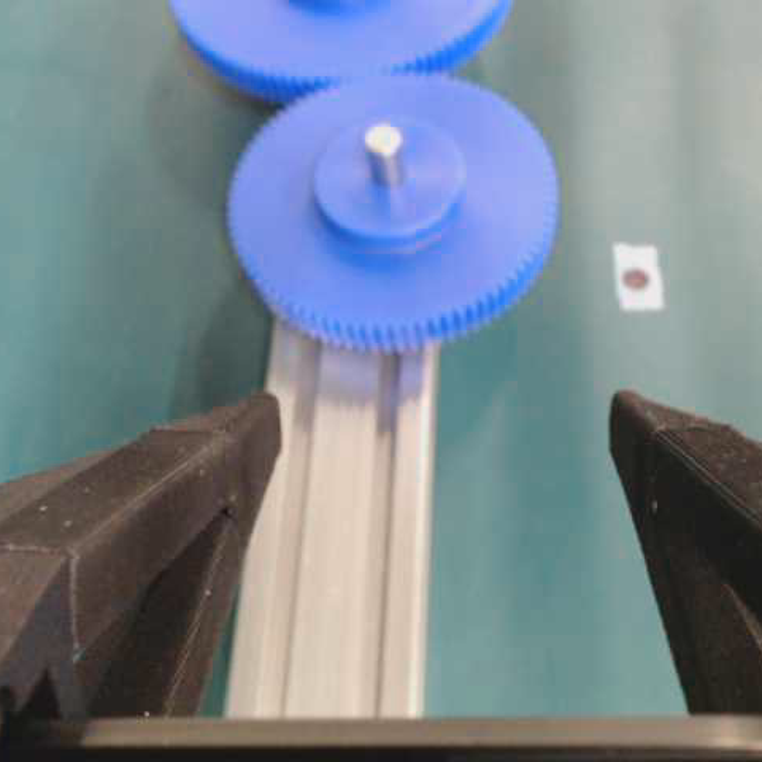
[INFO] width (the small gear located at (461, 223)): 12.1 cm
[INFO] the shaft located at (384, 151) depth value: 34.8 cm
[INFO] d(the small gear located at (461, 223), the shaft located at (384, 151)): 3.8 cm
